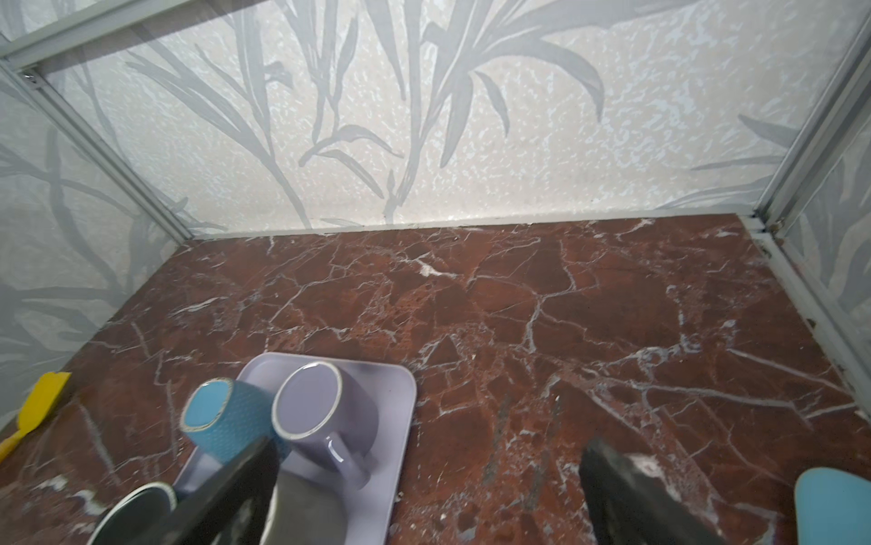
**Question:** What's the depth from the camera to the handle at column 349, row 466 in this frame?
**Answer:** 282 mm

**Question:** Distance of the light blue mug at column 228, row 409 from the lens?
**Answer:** 301 mm

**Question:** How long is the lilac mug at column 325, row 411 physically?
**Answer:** 113 mm

